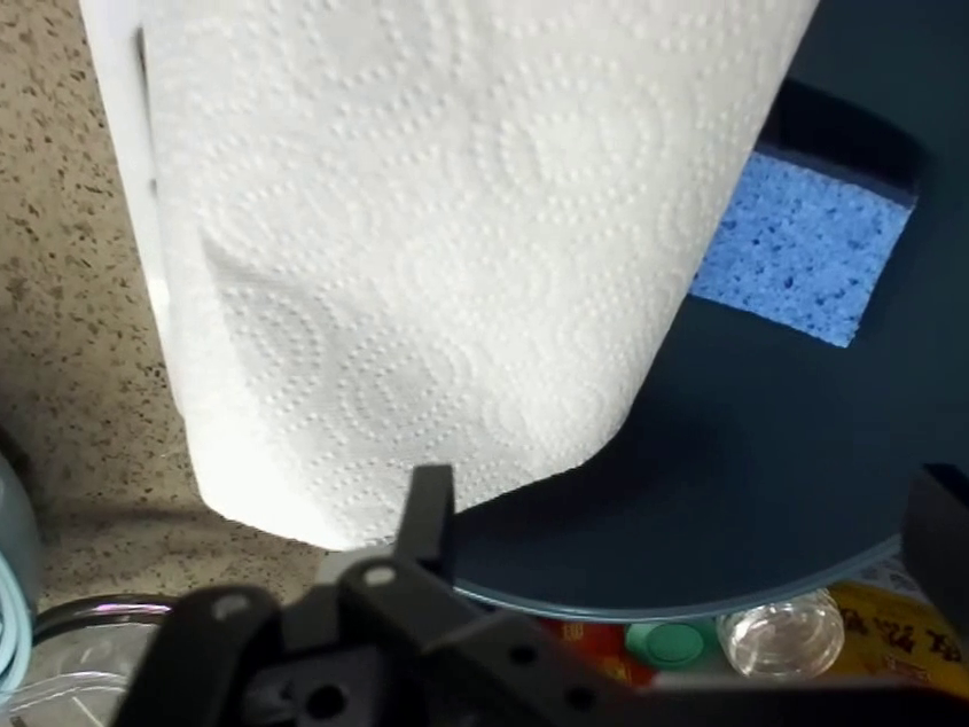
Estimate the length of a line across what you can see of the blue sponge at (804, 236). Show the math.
True span ~ 5.9 cm
Endpoints: (775, 321), (827, 174)
Apparent span = sqrt((827 - 775)**2 + (321 - 174)**2) = 156 px
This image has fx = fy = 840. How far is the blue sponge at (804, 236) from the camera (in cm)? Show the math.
Distance from the camera = focal length * true span / apparent span = 840 * 5.9 / 156 = 31.8 cm
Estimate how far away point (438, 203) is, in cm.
20.5
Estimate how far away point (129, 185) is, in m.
0.366
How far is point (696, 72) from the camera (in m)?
0.194
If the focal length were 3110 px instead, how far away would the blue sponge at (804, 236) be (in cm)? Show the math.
Distance from the camera = focal length * true span / apparent span = 3110 * 5.9 / 156 = 117.6 cm
